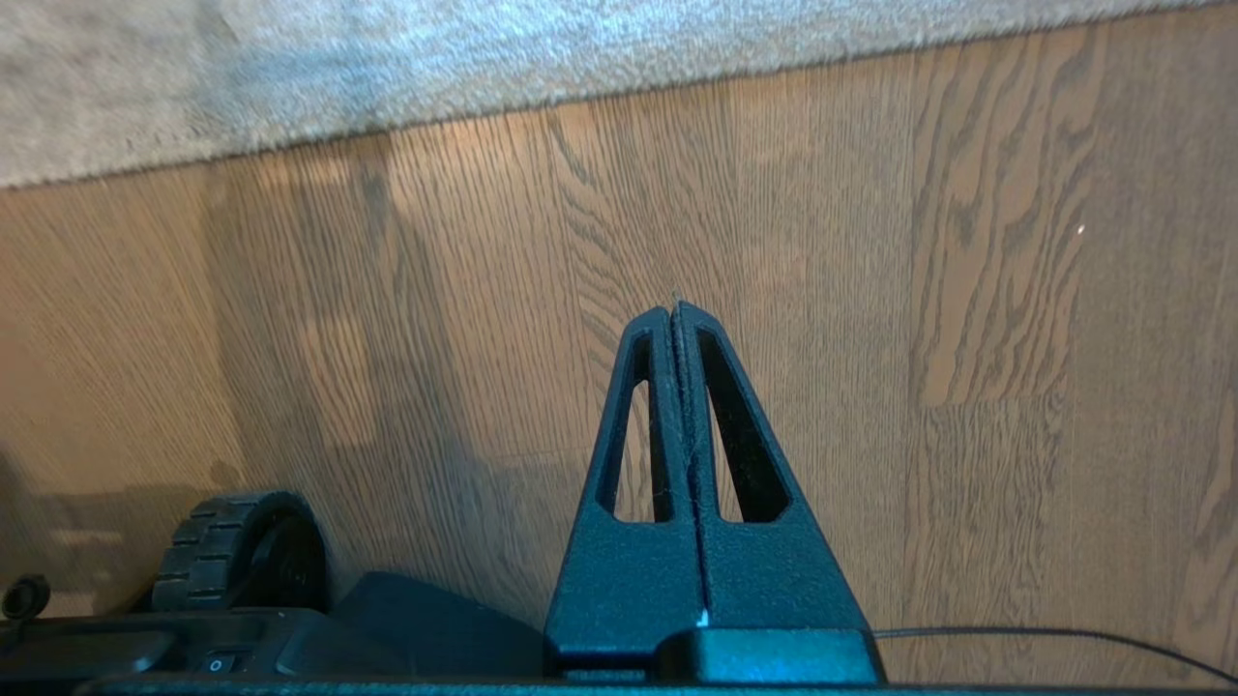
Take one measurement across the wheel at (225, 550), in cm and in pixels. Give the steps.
Actual size ≈ 12.4 cm
Edges: (166, 551), (323, 549)
Apparent size = √((323 − 166)² + (551 − 549)²) = 157 px
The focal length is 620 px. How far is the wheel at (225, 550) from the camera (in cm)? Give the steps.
Distance from the camera = focal length × actual size / apparent size = 620 × 12.4 / 157 = 49.0 cm
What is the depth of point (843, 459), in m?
0.517
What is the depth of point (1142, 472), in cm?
51.6
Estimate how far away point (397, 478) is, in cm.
54.1
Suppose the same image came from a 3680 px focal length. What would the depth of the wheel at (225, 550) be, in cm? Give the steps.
Distance from the camera = focal length × actual size / apparent size = 3680 × 12.4 / 157 = 290.6 cm
